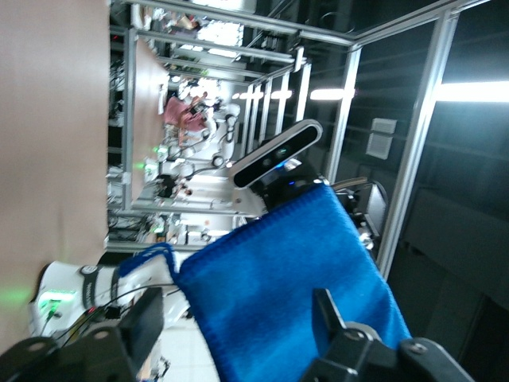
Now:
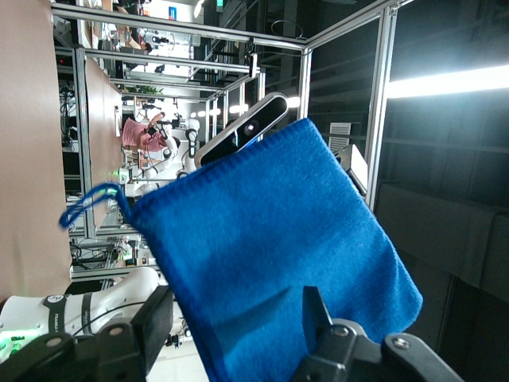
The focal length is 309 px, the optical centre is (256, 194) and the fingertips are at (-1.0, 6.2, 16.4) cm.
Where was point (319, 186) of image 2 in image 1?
[328, 245]
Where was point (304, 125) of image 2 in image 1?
[321, 193]
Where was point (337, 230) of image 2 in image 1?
[341, 284]
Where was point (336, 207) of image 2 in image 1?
[342, 263]
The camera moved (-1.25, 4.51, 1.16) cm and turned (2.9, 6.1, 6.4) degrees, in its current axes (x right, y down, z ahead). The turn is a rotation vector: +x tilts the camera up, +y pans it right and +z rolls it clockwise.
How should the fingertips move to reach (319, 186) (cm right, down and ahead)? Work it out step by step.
Same point in image 1: (328, 245)
Lens distortion: small
With the camera's turn undone = (328, 245) rotated by (-2.9, -6.1, -6.4) degrees = (301, 254)
Disparity in y = 254 - 186 = 68 px
Pixels from centre = 254 - 194 = 60 px
Depth = (focal length * move down - pixels from centre * move ahead) / disparity = (309 * 4.51 - 60 * 1.16) / 68 = (1393.59 - 69.6) / 68 = 1323.99 / 68 = 19.5 cm
Right of the camera = (x - centre x) * depth / focal length = (319 - 256) * 19.5 / 309 = 4.0 cm
Down from the camera = (y - centre y) * depth / focal length = (186 - 194) * 19.5 / 309 = -0.5 cm
Offset = (right, down, depth) - fingertips = (4.0, -0.5, 19.5) - (-1.0, 6.2, 16.4) = (5.0, -6.7, 3.1) cm
Between the fingers? no
